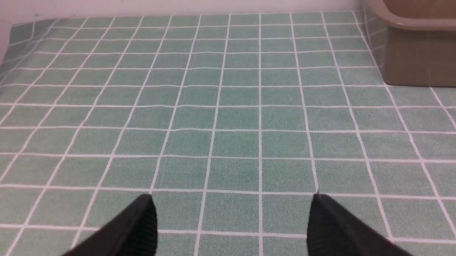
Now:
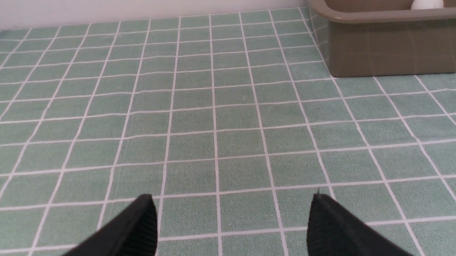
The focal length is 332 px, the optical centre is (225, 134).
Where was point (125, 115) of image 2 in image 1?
[173, 107]
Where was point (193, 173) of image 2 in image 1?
[237, 170]
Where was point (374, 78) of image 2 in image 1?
[430, 88]
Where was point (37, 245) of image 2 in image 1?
[85, 225]
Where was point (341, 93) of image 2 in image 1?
[394, 101]
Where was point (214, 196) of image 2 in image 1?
[256, 196]
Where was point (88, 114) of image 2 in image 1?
[138, 104]
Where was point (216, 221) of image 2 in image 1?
[257, 220]
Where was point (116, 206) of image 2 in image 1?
[161, 195]
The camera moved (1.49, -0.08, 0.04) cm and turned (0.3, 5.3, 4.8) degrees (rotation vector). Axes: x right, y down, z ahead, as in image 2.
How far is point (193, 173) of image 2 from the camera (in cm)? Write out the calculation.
Same point in image 1: (237, 170)
Lens distortion: small
Without the rotation = (237, 170) rotated by (-0.3, -5.3, -4.8) degrees = (209, 172)
Shift in x = 209 - 193 = 16 px
Pixels from centre = 209 - 225 = -16 px
Depth = (focal length * move right - pixels from centre * move ahead) / shift = (332 * 1.49 - (-16) * 0.04) / 16 = (494.68 - (-0.64)) / 16 = 495.32 / 16 = 31.0 cm
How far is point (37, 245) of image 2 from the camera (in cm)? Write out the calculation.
Same point in image 1: (85, 225)
Lens distortion: small
Without the rotation = (85, 225) rotated by (-0.3, -5.3, -4.8) degrees = (56, 244)
Shift in x = 56 - 37 = 19 px
Pixels from centre = 56 - 225 = -169 px
Depth = (focal length * move right - pixels from centre * move ahead) / shift = (332 * 1.49 - (-169) * 0.04) / 19 = (494.68 - (-6.76)) / 19 = 501.44 / 19 = 26.4 cm
